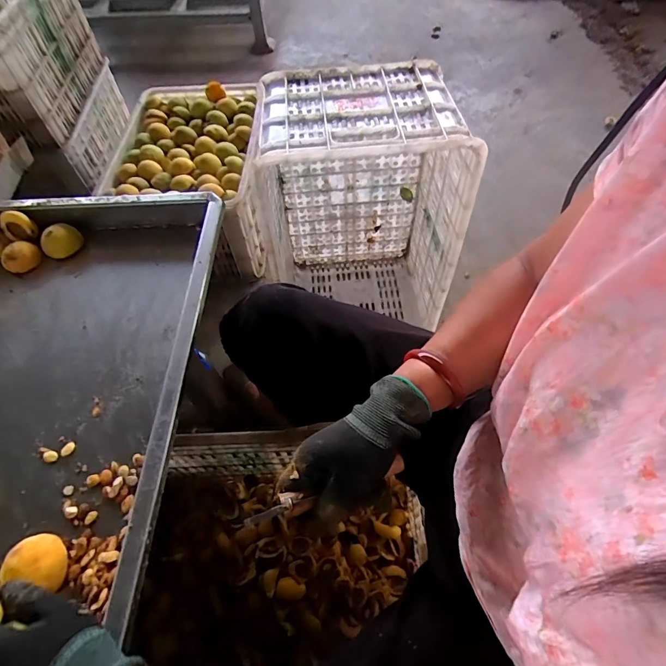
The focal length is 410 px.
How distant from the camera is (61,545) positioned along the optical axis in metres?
0.422

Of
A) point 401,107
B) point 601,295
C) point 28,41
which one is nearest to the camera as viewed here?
point 601,295

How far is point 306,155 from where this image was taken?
23.51 inches

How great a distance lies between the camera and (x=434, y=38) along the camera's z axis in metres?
1.769

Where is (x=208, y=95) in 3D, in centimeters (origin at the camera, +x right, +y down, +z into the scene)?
(-34.8, -66.4, 114.8)

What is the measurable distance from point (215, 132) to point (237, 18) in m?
1.111

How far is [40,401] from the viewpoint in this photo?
52.1 centimetres

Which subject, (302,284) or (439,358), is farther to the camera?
(302,284)

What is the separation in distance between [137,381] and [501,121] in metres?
1.516

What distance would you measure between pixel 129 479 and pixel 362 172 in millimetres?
738

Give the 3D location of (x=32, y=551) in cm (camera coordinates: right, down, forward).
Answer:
(-29.8, 21.7, 40.7)

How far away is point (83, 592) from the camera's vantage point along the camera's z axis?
0.399m

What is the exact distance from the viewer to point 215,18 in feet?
5.707

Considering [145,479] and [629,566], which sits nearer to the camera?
[629,566]

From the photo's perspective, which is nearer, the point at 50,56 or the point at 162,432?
the point at 162,432

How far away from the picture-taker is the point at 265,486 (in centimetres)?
74.3

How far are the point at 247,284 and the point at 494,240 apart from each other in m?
0.693

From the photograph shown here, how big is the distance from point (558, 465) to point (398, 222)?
2.729 ft

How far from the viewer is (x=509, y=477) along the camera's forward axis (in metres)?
0.316

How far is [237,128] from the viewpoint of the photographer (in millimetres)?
1071

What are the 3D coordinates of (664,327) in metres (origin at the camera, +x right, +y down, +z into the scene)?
(0.171, -0.003, 0.212)

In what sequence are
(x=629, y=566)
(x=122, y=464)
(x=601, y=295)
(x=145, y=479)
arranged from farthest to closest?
(x=122, y=464)
(x=145, y=479)
(x=601, y=295)
(x=629, y=566)

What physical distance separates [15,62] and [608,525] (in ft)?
4.373
